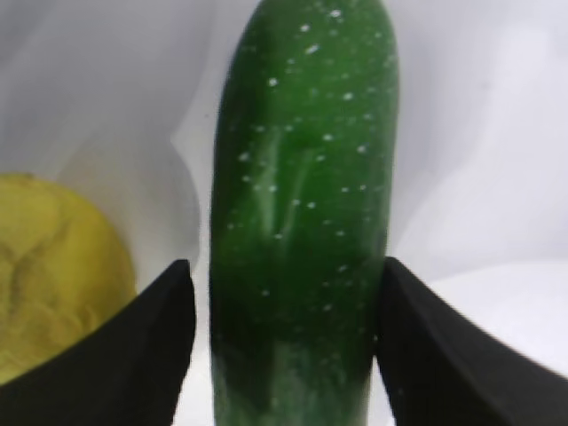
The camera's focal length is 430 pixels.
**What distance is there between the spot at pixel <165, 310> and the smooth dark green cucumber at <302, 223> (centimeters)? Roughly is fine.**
3 cm.

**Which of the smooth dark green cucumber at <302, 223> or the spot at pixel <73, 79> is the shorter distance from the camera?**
The smooth dark green cucumber at <302, 223>.

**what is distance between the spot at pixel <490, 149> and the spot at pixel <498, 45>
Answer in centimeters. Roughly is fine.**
3 cm.

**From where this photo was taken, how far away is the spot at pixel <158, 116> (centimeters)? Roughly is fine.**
13 cm.

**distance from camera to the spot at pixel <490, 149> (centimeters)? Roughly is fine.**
12 cm.

